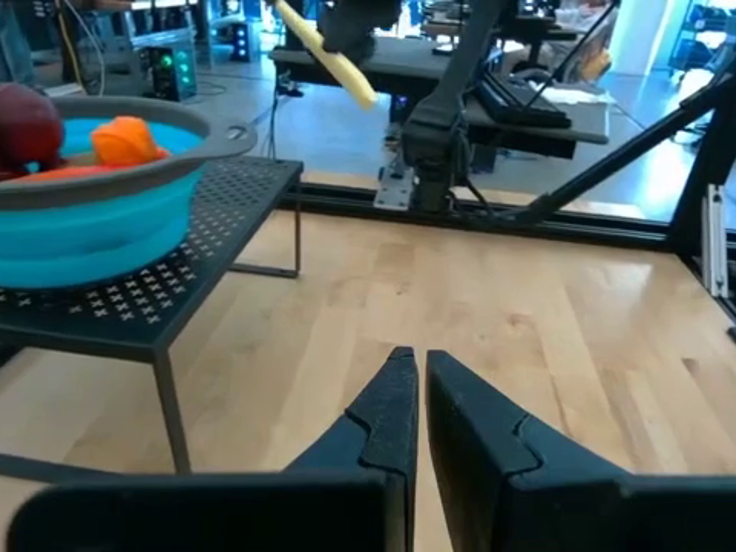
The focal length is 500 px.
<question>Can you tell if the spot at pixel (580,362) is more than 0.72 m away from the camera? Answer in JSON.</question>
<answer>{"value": false}</answer>
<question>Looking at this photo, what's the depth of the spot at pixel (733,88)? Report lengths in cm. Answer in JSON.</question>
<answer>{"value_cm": 59.2}</answer>
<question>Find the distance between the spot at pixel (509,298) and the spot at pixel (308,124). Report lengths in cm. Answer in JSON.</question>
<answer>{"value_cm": 356.3}</answer>
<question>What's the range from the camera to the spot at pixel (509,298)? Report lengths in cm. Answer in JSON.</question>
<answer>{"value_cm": 57.6}</answer>
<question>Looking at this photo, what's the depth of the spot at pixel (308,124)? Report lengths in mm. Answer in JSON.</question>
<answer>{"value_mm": 3873}</answer>
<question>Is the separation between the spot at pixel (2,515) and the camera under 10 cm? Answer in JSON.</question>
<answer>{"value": false}</answer>
